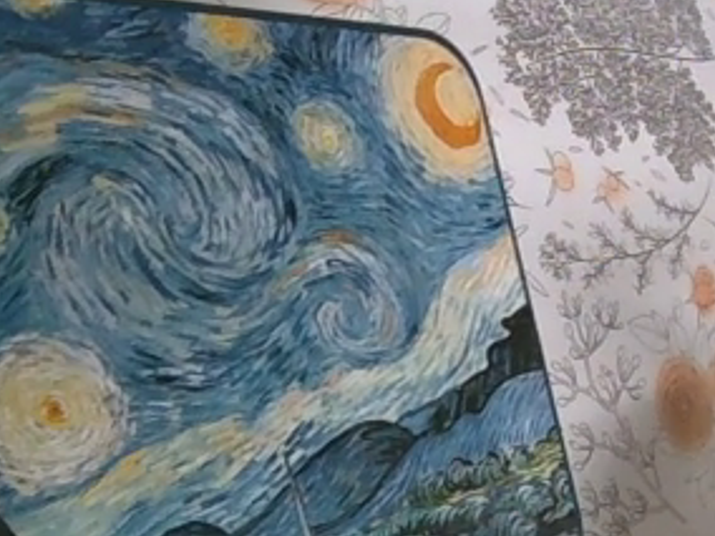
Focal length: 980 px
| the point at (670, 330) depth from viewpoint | 38.3 cm |
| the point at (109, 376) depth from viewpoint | 15.8 cm |
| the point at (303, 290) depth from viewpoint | 18.4 cm |
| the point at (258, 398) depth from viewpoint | 17.3 cm |
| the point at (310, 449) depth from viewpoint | 17.6 cm |
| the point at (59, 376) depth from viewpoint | 15.3 cm |
